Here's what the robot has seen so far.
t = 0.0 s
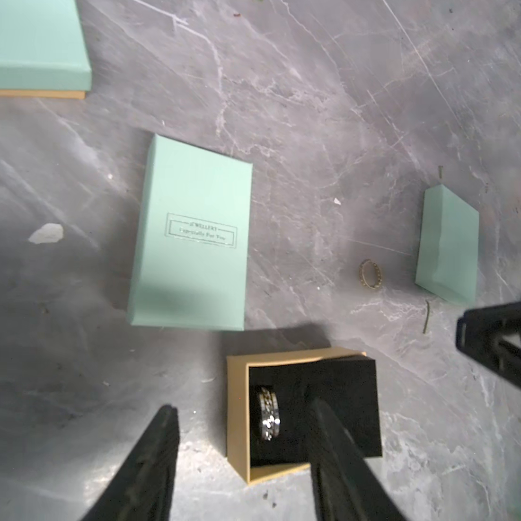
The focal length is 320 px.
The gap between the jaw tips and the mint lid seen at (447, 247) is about 22.2 centimetres.
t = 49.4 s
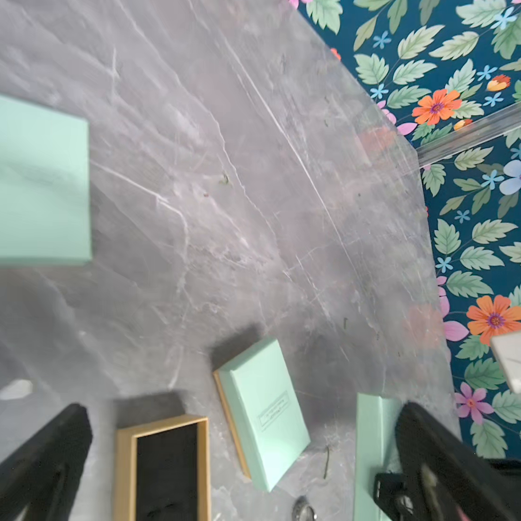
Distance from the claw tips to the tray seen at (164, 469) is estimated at 12.1 centimetres.
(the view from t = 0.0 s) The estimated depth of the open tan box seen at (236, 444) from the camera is 15.3 centimetres.
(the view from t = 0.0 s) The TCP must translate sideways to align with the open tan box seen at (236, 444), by 0.6 centimetres to the left.
